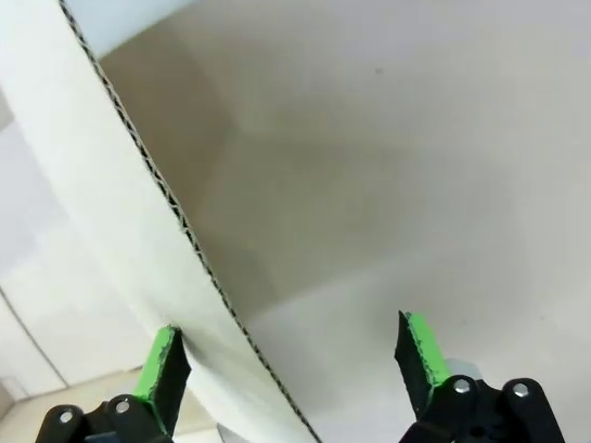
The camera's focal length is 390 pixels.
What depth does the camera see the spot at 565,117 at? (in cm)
25 centimeters
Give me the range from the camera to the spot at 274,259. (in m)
0.30 meters
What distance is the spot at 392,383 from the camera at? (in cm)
34 centimeters
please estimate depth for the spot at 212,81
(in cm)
26 centimeters
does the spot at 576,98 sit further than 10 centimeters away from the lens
Yes
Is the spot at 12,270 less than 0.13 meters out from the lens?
No
